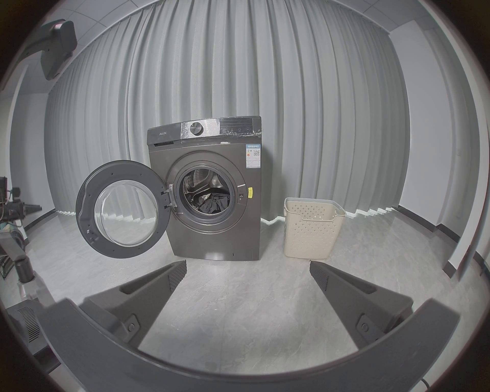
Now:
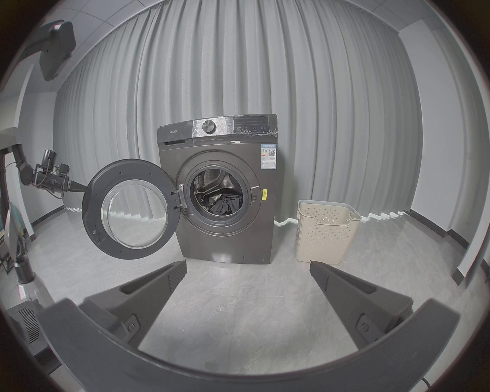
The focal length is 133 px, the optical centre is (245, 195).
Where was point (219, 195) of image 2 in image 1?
[208, 194]
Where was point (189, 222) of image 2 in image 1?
[179, 221]
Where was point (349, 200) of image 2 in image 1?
[336, 197]
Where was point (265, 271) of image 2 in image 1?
[254, 267]
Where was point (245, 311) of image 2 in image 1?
[235, 305]
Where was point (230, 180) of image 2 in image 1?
[218, 179]
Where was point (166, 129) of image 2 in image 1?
[155, 131]
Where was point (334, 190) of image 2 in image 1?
[321, 187]
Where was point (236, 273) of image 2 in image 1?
[226, 270]
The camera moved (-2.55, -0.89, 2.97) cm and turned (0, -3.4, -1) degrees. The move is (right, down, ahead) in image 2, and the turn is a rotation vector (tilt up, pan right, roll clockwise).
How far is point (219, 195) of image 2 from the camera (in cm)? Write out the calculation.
Same point in image 1: (208, 194)
Lens distortion: small
Corrected for the turn = (208, 194) rotated by (0, 3.4, 1) degrees = (216, 193)
Disparity in x = 216 - 219 = -3 px, too small to triangulate
Depth ~ 87.6 cm
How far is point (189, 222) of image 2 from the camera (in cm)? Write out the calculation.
Same point in image 1: (179, 221)
Lens distortion: small
Corrected for the turn = (179, 221) rotated by (0, 3.4, 1) degrees = (188, 219)
Disparity in y = 219 - 222 = -3 px, too small to triangulate
Depth ~ 71.5 cm
